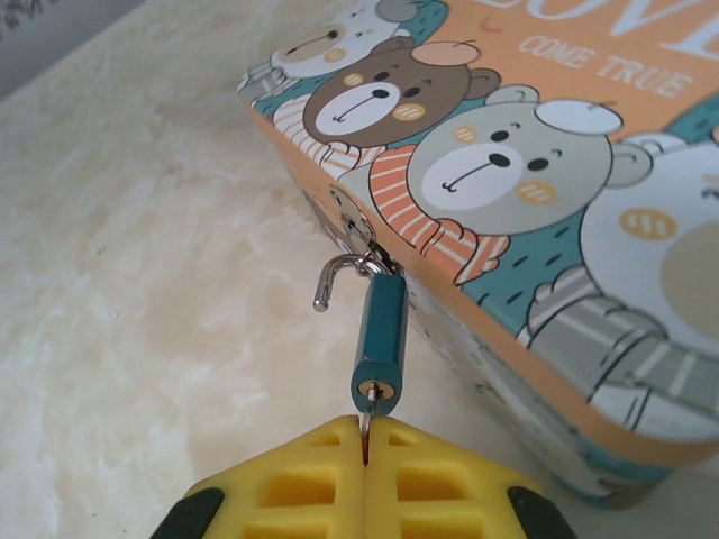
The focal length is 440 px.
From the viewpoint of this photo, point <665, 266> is 0.07 m away.
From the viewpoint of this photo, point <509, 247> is 0.08 m away.
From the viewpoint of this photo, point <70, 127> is 0.38 m away.
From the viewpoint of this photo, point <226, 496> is 0.06 m away.
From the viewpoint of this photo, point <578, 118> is 0.10 m away.
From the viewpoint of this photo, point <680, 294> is 0.07 m away.
